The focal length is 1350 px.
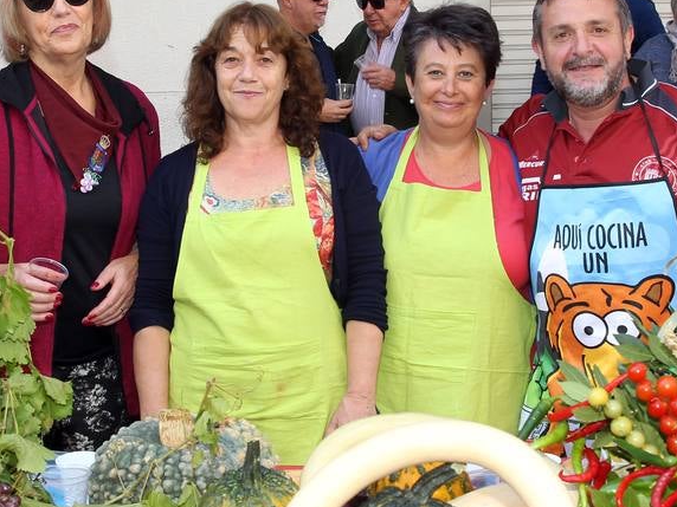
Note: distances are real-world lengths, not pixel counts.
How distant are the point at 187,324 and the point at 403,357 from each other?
0.51m

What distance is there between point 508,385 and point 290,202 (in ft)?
2.25

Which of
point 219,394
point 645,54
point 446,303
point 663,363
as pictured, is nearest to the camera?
point 663,363

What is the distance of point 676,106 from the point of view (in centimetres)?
314

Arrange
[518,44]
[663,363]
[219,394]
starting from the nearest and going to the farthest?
[663,363]
[219,394]
[518,44]

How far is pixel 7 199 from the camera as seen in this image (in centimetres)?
311

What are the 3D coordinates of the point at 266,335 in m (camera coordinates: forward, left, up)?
(3.05, 0.16, -0.18)

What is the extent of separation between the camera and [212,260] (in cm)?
304

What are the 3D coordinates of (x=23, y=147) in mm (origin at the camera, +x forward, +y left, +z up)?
(3131, 730, 247)

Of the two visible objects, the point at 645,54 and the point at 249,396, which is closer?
the point at 249,396

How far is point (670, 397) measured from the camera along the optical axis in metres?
2.02

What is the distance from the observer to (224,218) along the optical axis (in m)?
3.05

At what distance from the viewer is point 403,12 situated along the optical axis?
6.32 m

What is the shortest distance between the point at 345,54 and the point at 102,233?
3546mm

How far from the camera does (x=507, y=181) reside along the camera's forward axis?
10.5ft

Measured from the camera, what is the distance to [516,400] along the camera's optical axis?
10.7 feet

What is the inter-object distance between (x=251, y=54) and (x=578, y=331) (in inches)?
37.9

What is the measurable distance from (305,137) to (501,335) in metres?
0.65

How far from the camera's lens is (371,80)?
5.95 metres

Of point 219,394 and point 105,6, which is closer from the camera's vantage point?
point 219,394

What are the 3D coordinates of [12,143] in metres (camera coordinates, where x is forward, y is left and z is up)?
(3.12, 0.75, 0.25)

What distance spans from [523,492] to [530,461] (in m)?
0.04

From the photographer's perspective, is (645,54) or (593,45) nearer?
(593,45)
